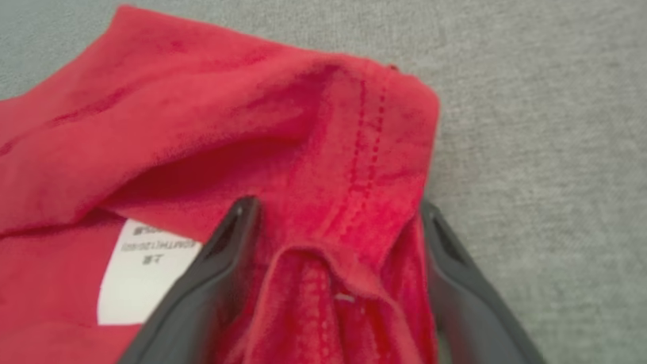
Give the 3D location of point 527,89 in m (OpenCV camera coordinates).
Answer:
(0.058, -0.026, 0.107)

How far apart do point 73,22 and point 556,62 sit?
0.808 feet

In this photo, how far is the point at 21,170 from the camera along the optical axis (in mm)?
118

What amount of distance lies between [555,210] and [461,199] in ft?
0.071

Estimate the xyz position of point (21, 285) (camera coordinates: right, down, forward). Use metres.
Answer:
(-0.097, 0.033, 0.124)

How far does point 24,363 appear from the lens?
0.342 ft

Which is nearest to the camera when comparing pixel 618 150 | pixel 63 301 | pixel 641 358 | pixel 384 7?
pixel 641 358

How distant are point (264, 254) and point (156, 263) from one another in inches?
1.27

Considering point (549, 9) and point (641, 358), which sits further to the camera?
point (549, 9)

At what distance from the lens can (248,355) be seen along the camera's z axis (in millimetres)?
78

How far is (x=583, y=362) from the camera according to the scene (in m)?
0.072

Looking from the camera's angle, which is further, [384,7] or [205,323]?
[384,7]

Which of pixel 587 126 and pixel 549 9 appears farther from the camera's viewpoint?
pixel 549 9

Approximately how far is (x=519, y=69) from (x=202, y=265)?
0.335ft

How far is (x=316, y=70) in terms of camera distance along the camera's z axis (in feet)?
0.303

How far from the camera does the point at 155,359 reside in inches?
2.50

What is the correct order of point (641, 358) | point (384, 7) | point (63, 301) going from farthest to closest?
1. point (384, 7)
2. point (63, 301)
3. point (641, 358)

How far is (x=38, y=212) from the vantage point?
124 millimetres

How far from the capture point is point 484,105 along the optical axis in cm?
10.9

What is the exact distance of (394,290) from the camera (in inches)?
3.48

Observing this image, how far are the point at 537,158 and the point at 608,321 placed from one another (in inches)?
1.61

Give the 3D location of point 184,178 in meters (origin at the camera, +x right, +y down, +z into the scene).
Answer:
(-0.040, -0.001, 0.113)

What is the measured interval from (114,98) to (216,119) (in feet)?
0.129
